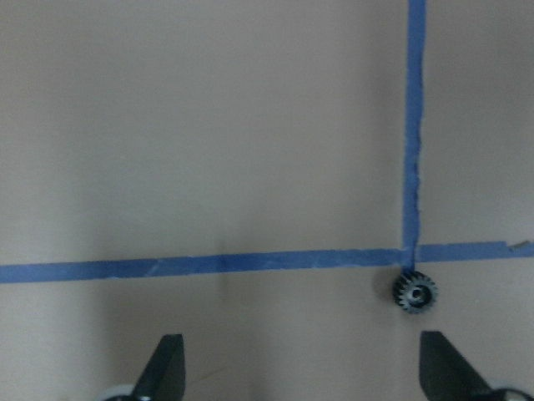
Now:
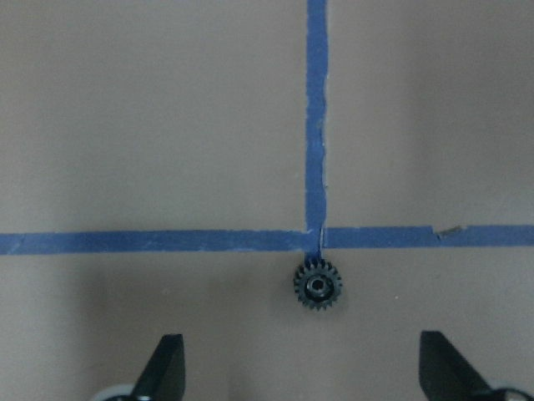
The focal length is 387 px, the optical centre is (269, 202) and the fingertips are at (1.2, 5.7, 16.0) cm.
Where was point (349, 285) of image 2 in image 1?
[440, 292]
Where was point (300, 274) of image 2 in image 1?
[403, 285]
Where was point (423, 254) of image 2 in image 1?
[499, 264]
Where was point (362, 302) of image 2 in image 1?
[451, 307]
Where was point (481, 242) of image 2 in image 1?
out of view
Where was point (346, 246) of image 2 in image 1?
[435, 259]
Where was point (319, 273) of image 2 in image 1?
[418, 283]
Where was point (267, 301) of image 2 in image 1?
[371, 308]
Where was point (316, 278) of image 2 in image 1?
[415, 288]
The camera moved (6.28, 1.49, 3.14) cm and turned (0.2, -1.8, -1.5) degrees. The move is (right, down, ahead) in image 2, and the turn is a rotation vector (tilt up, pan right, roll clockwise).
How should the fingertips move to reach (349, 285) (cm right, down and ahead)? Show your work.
Match in image 1: (440, 292)
Lens distortion: small
Without the rotation = (440, 292) rotated by (-0.2, 1.8, 1.5) degrees = (452, 299)
Disparity in x = 452 - 349 = 103 px
Pixels from centre = 452 - 269 = 183 px
Depth = (focal length * move right - pixels from centre * move ahead) / disparity = (387 * 6.28 - 183 * 3.14) / 103 = (2430.36 - 574.62) / 103 = 1855.74 / 103 = 18.0 cm
Right of the camera = (x - centre x) * depth / focal length = (349 - 269) * 18.0 / 387 = 3.7 cm
Down from the camera = (y - centre y) * depth / focal length = (285 - 202) * 18.0 / 387 = 3.9 cm
Offset = (right, down, depth) - fingertips = (3.7, 3.9, 18.0) - (1.2, 5.7, 16.0) = (2.5, -1.8, 2.0) cm
Between the fingers? no
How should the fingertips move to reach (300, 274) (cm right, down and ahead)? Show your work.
Match in image 1: (403, 285)
Lens distortion: small
Without the rotation = (403, 285) rotated by (-0.2, 1.8, 1.5) degrees = (415, 291)
Disparity in x = 415 - 300 = 115 px
Pixels from centre = 415 - 269 = 146 px
Depth = (focal length * move right - pixels from centre * move ahead) / disparity = (387 * 6.28 - 146 * 3.14) / 115 = (2430.36 - 458.44) / 115 = 1971.92 / 115 = 17.1 cm
Right of the camera = (x - centre x) * depth / focal length = (300 - 269) * 17.1 / 387 = 1.4 cm
Down from the camera = (y - centre y) * depth / focal length = (274 - 202) * 17.1 / 387 = 3.2 cm
Offset = (right, down, depth) - fingertips = (1.4, 3.2, 17.1) - (1.2, 5.7, 16.0) = (0.2, -2.5, 1.1) cm
Between the fingers? no
